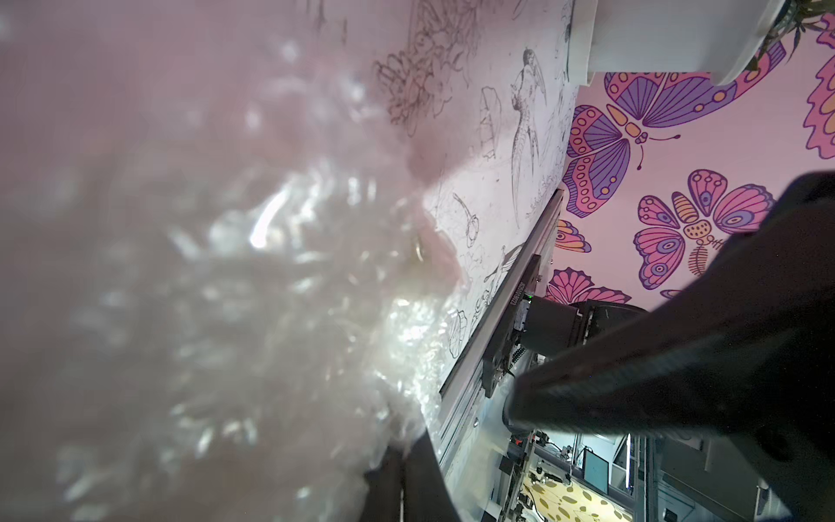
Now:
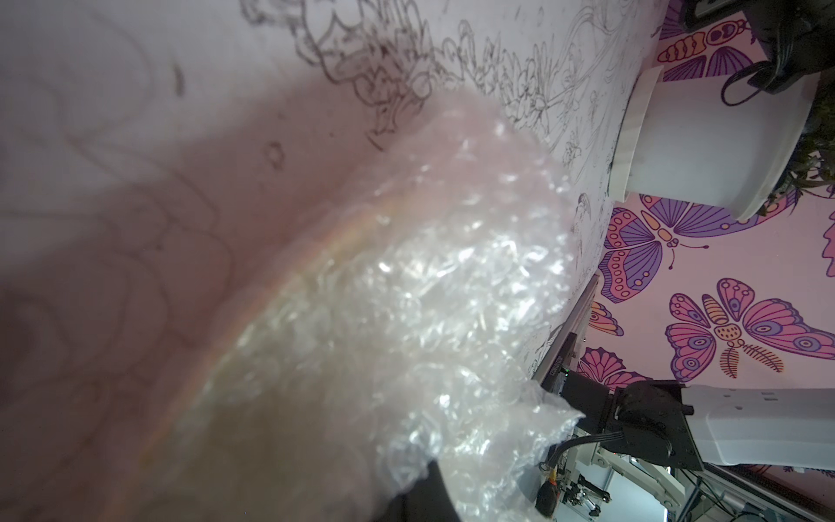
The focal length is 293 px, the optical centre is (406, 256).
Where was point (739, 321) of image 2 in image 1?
[709, 216]
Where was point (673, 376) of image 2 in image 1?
[641, 285]
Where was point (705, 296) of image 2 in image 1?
[675, 194]
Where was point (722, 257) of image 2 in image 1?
[695, 146]
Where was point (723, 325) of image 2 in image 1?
[693, 223]
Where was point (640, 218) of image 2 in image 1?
[606, 113]
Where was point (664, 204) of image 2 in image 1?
[632, 91]
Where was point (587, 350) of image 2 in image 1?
[555, 272]
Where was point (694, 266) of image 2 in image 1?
[665, 162]
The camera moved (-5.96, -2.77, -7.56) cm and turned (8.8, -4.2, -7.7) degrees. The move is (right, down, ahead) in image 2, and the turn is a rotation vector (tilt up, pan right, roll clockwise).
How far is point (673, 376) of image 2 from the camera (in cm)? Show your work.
Same point in image 1: (641, 285)
Lens distortion: small
Without the rotation = (641, 285) rotated by (-8.8, 4.2, 7.7) degrees = (679, 372)
Shift in x = 679 - 673 = 6 px, too small to triangulate
Depth ≈ 56.5 cm
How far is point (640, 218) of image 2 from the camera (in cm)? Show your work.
Same point in image 1: (606, 113)
Lens distortion: small, but non-square pixels can throw off triangulation
Depth ≈ 53.5 cm
